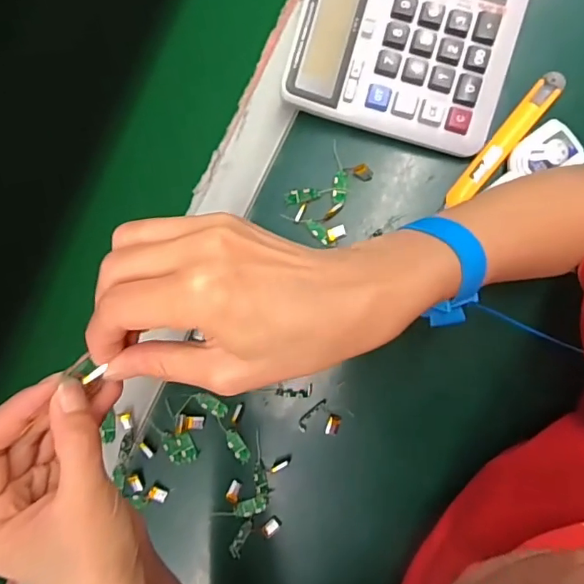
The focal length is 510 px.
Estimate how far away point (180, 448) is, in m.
0.426
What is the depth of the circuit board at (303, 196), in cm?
41.6
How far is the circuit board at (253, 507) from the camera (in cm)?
42.1
